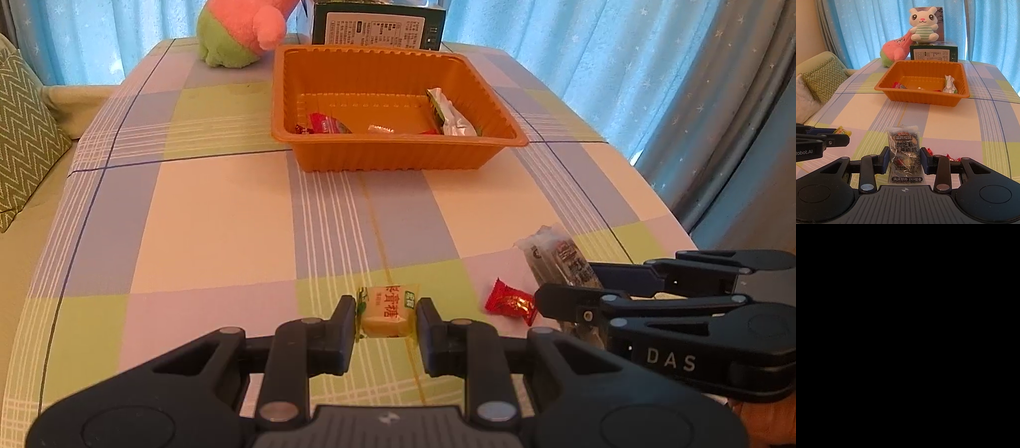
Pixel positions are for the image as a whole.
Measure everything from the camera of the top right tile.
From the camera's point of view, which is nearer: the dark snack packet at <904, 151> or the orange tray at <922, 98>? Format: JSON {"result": "dark snack packet"}
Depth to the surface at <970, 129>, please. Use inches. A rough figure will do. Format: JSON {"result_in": 12}
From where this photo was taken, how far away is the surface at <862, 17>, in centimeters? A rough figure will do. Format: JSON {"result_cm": 86}
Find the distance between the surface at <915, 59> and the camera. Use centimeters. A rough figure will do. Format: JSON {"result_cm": 53}
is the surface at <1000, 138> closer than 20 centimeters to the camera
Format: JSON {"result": false}
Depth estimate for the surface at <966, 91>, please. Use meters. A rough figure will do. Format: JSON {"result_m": 0.32}
